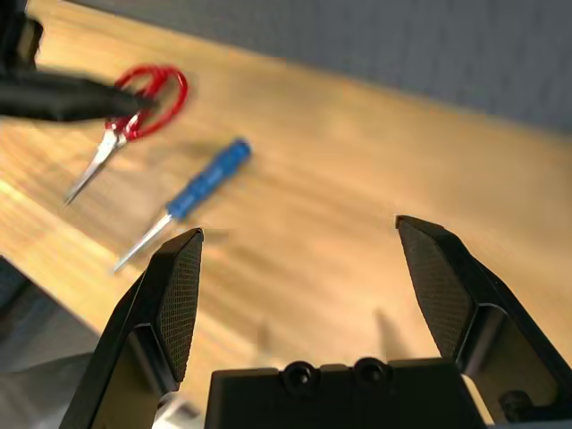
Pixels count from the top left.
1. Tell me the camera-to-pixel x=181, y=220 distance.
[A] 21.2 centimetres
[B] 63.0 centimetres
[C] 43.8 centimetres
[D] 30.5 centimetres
[D] 30.5 centimetres
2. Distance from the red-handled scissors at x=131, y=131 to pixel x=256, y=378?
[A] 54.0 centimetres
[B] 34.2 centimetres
[B] 34.2 centimetres
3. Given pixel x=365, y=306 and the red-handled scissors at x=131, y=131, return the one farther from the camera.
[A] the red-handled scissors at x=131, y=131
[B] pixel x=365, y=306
[A] the red-handled scissors at x=131, y=131
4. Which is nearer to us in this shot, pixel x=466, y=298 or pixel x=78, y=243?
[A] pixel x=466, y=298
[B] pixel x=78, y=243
[A] pixel x=466, y=298
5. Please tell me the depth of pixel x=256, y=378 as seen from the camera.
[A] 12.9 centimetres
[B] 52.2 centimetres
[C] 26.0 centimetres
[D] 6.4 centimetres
[D] 6.4 centimetres
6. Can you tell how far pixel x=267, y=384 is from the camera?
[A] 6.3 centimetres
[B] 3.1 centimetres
[A] 6.3 centimetres
